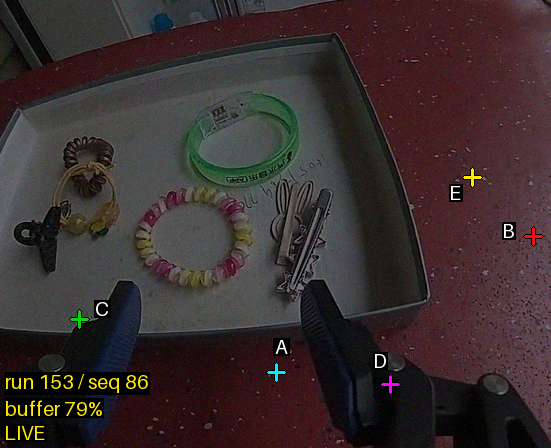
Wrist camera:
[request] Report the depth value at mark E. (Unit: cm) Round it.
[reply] Around 22cm.
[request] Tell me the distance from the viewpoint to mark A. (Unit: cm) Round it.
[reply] Around 18cm.
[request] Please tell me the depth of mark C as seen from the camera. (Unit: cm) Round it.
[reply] Around 20cm.
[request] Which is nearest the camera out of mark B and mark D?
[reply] Mark D.
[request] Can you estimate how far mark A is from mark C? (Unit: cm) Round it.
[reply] Around 12cm.
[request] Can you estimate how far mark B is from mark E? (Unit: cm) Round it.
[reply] Around 6cm.
